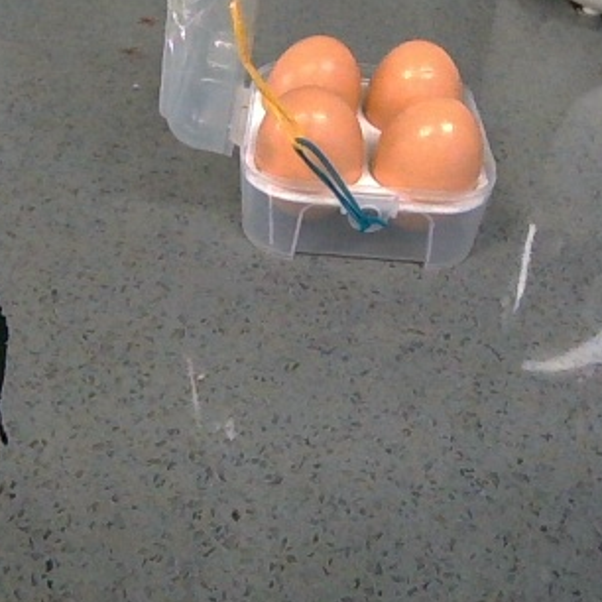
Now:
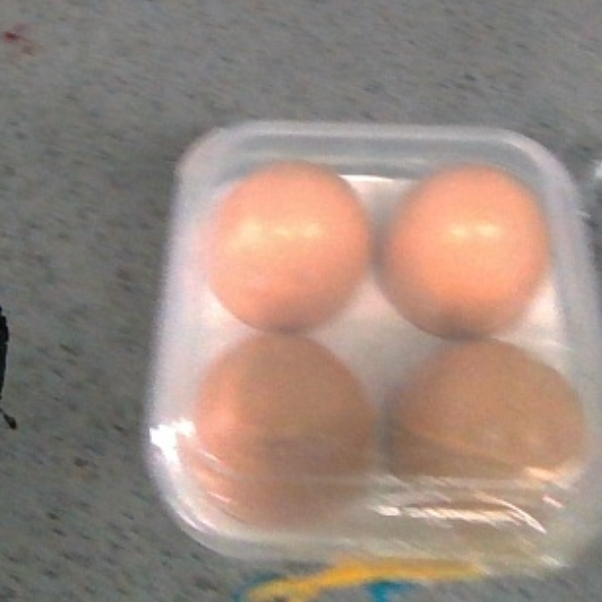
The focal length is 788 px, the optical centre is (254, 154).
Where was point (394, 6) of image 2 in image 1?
[372, 52]
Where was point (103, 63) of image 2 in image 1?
hidden
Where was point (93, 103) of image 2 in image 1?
hidden
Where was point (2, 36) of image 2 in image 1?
[122, 51]
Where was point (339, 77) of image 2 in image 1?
hidden
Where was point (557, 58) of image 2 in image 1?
[477, 77]
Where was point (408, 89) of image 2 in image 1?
hidden
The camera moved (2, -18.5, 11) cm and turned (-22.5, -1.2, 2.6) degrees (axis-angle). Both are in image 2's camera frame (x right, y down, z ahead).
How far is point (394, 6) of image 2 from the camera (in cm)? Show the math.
In image 1: (372, 52)
Lens distortion: small
Corrected for the turn = (372, 52) rotated by (22.5, 1.2, -2.6) degrees = (394, -307)
Disparity in y = -307 − 6 = -313 px
Pixels from centre = -307 − 154 = -461 px
Depth = (focal length × move down − pixels from centre × move ahead) / disparity = (788 × (-18.5) − (-461) × 11) / (-313) = (-14578 − (-5071)) / (-313) = -9507 / (-313) = 30.4 cm
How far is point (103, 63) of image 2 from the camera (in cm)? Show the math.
In image 1: hidden, so can't triangulate
Estimated depth ≈ 28.8 cm
